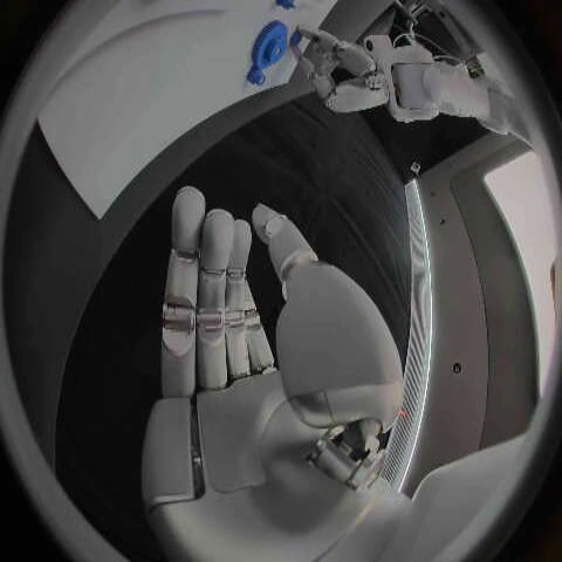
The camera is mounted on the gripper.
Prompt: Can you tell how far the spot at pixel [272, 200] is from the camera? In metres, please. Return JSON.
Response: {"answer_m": 0.733}

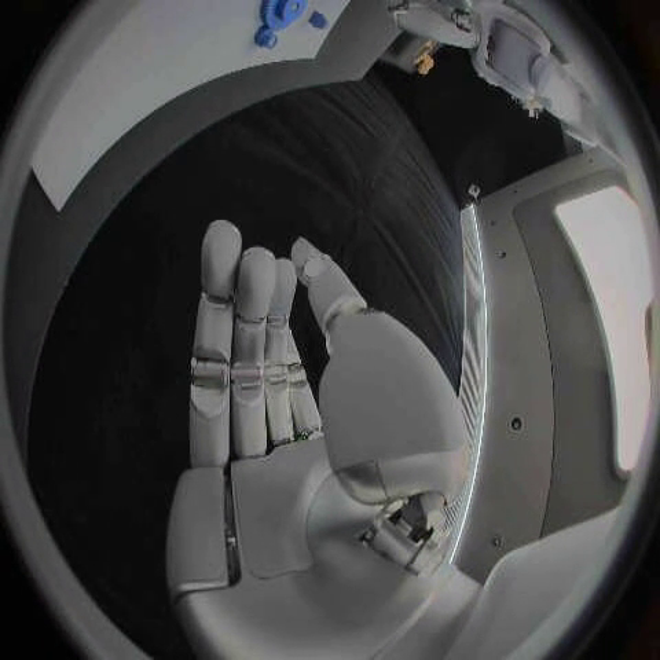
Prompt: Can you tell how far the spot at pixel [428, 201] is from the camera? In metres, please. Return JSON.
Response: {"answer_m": 1.375}

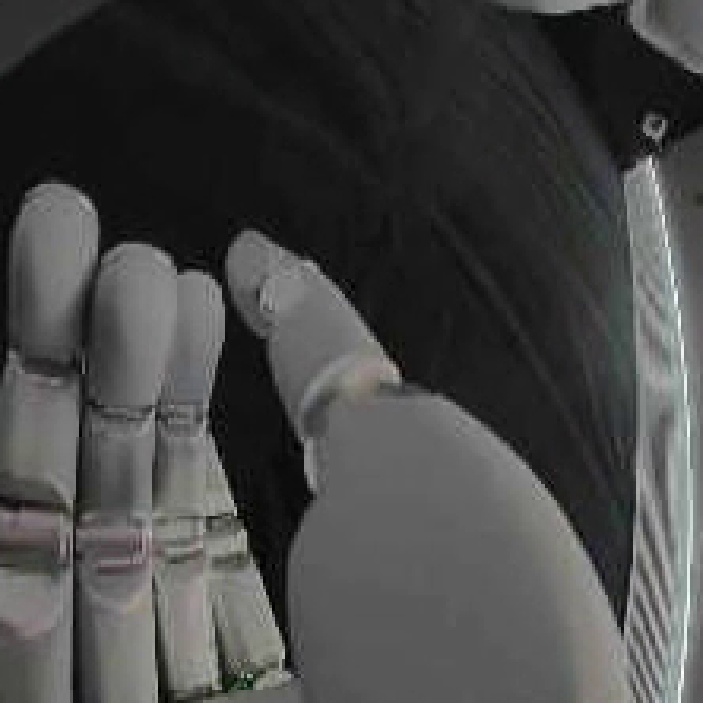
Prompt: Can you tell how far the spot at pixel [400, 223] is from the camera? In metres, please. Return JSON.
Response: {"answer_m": 0.952}

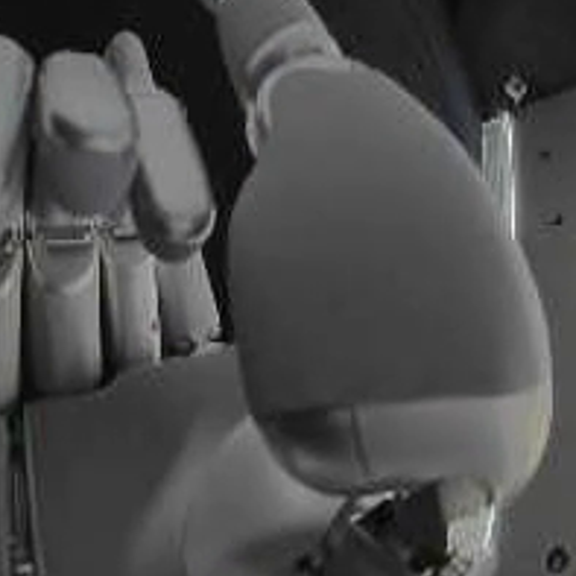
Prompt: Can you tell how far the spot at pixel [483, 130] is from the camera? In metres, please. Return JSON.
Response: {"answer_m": 2.659}

